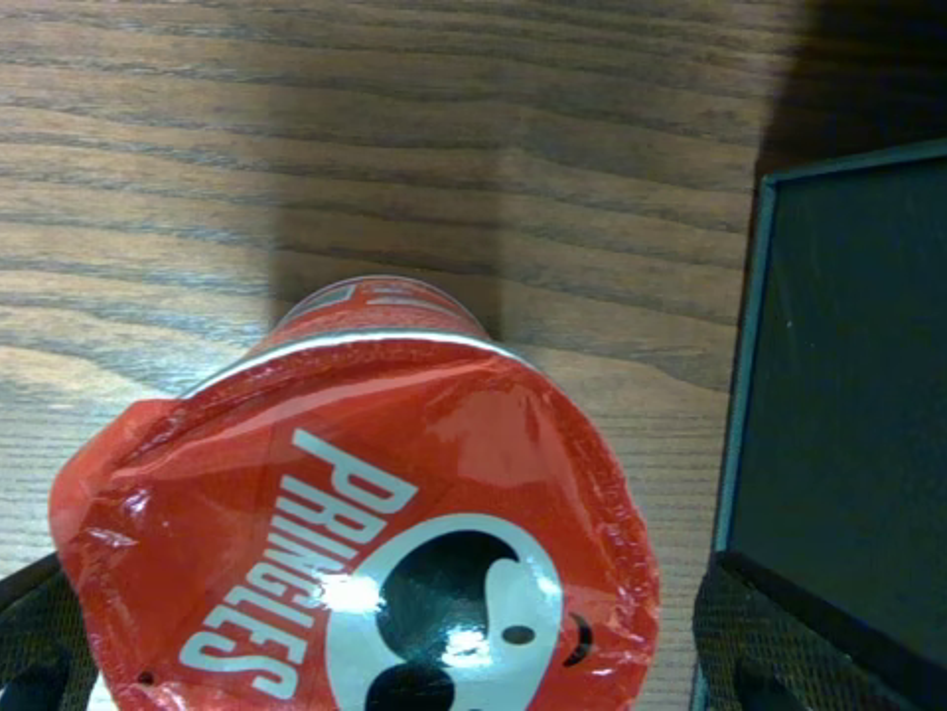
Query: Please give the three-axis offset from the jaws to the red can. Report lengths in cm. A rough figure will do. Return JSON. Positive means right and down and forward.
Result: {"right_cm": 0, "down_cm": -2, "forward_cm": -1}
